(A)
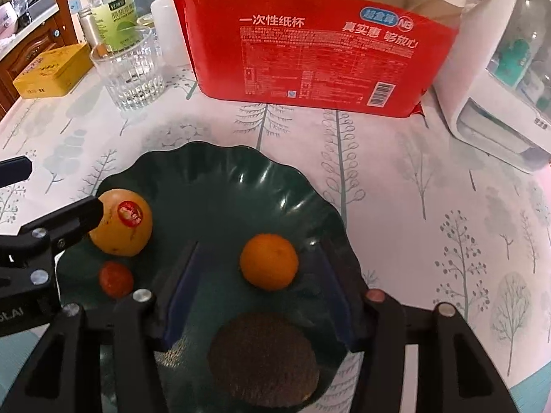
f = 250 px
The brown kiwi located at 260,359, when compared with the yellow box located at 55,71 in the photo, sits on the right.
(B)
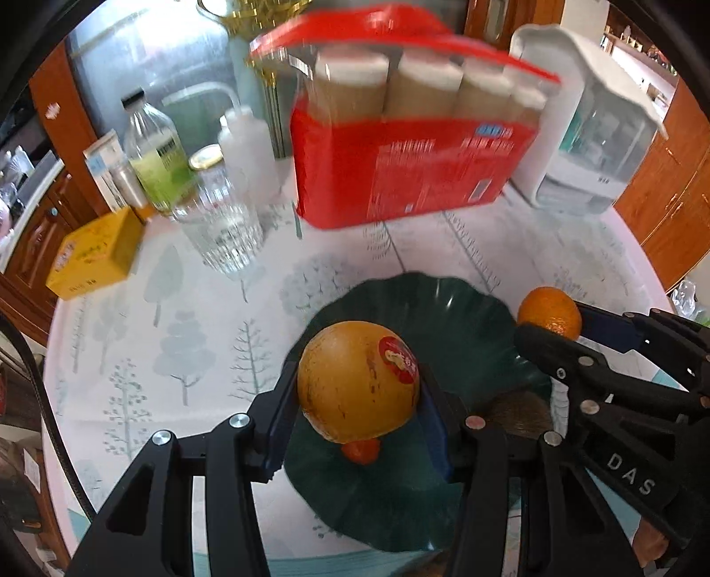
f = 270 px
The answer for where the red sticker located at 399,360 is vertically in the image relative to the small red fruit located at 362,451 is up.
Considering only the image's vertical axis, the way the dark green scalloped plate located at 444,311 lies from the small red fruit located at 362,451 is up.
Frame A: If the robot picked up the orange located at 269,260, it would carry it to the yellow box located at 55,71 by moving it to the left in the frame.
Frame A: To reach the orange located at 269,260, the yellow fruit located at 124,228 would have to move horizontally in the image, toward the right.
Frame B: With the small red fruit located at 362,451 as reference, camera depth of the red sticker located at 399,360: closer.
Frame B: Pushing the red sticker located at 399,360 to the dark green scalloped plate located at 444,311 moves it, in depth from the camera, farther
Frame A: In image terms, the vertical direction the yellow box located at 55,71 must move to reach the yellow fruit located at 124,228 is down.
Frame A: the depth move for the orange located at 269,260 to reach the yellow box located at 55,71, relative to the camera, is farther
